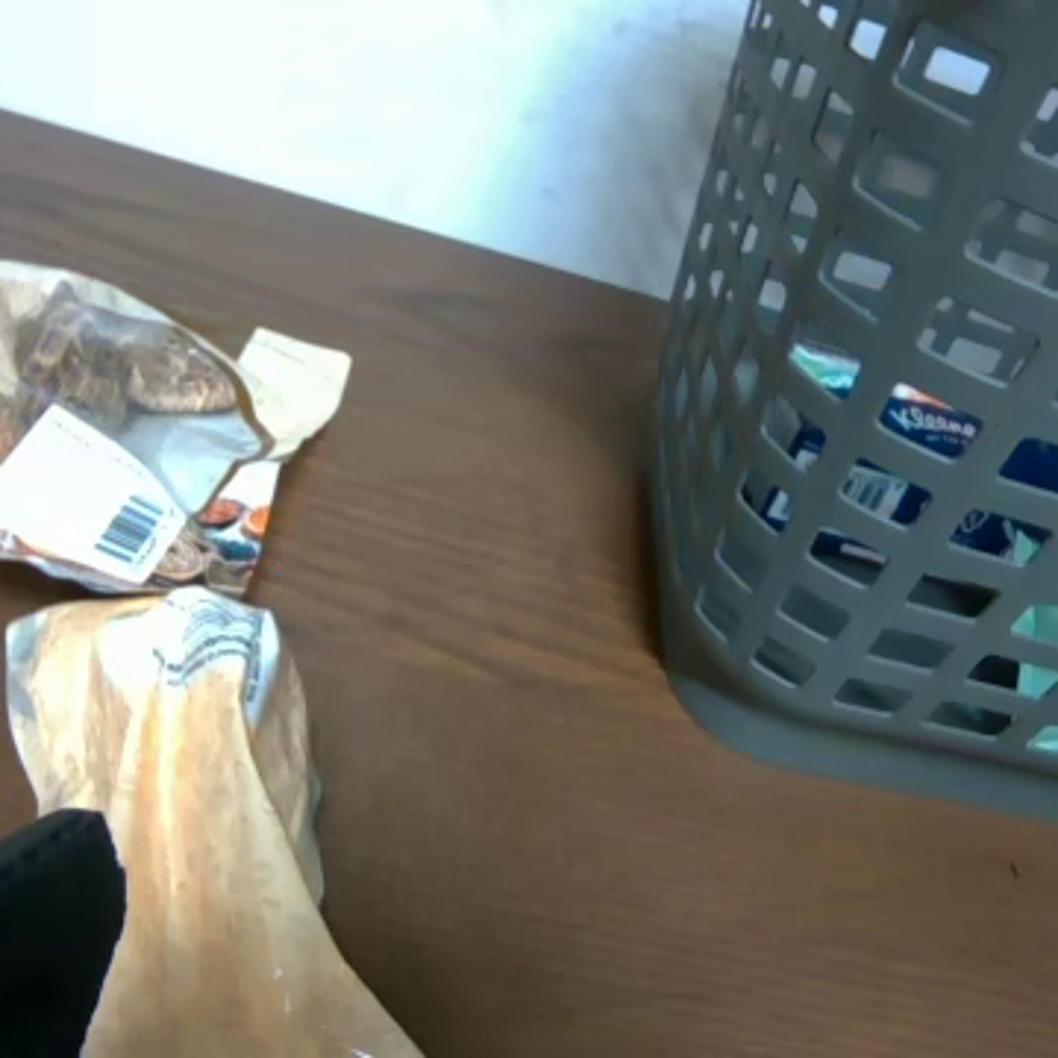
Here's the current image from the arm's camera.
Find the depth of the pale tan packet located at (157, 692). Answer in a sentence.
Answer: I'd say 22 centimetres.
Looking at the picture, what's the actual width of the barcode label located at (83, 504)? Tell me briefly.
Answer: About 5 centimetres, judging by the image.
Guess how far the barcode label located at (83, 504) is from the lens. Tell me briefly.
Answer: 27 centimetres from the camera.
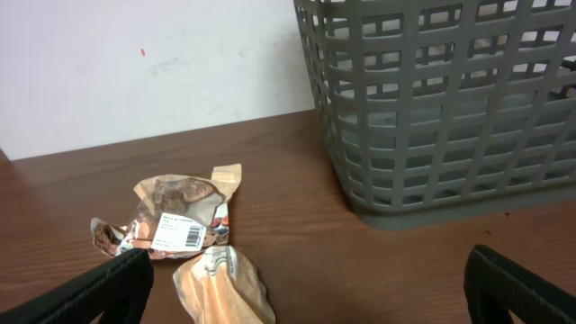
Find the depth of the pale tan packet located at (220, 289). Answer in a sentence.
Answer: I'd say 22 centimetres.
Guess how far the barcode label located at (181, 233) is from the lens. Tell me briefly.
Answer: 30 centimetres from the camera.
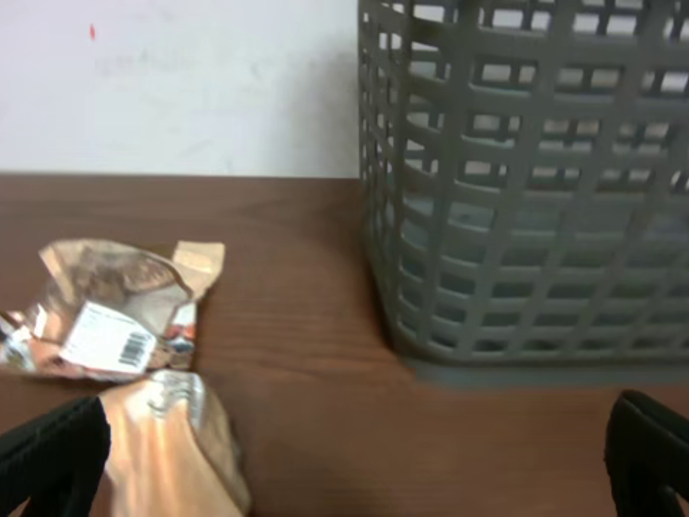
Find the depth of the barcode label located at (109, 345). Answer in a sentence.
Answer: I'd say 29 centimetres.
